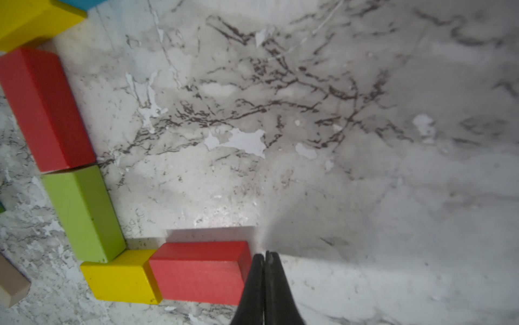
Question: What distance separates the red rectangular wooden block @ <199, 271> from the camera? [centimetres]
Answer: 10.4 cm

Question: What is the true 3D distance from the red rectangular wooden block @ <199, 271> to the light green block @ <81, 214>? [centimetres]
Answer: 8.3 cm

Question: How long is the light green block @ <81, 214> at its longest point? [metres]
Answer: 0.060 m

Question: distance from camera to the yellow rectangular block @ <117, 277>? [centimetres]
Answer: 12.2 cm

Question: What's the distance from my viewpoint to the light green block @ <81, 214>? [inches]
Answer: 4.5 in

